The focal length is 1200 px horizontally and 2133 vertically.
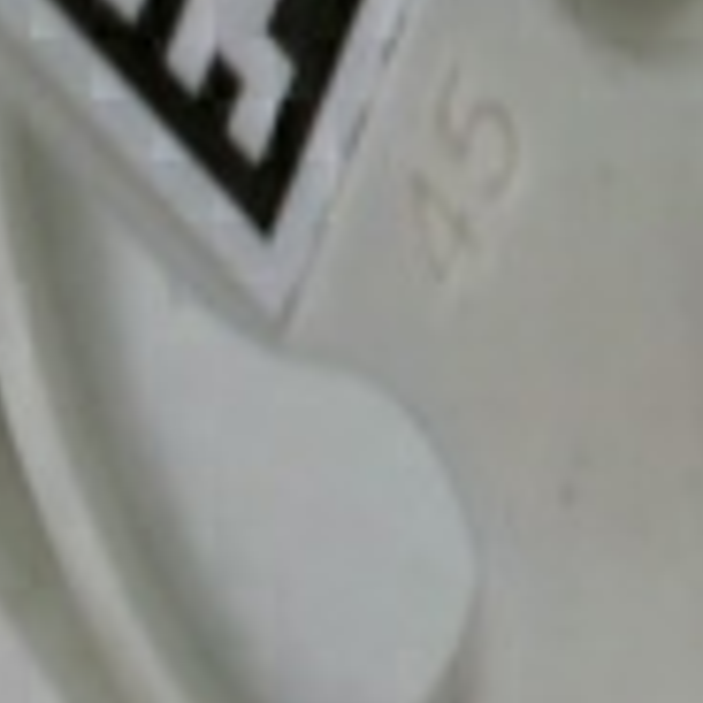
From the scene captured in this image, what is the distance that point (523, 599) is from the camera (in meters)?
0.095

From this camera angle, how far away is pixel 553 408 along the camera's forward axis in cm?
9.2

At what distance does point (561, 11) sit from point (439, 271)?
1.4 cm

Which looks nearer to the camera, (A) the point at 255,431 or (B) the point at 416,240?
(B) the point at 416,240

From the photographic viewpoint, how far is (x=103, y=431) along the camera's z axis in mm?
212

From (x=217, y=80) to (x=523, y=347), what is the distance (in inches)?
1.00

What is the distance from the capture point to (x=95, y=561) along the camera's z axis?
0.207 metres

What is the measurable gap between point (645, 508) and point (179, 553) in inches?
5.30

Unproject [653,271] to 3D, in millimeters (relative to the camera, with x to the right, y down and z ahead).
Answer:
(23, -3, 89)

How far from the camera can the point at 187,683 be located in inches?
8.39

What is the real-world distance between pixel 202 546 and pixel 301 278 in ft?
0.419

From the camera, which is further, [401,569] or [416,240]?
[401,569]

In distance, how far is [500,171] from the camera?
8.9cm

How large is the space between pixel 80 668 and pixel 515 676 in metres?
0.125

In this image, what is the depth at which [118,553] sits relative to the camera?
8.27 inches

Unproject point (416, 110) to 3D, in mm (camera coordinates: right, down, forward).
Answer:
(5, -10, 89)

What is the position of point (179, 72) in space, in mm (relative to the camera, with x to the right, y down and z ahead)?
(-12, -12, 91)

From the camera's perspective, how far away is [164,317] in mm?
210

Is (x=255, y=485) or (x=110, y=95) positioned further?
(x=255, y=485)

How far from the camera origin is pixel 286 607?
218 mm
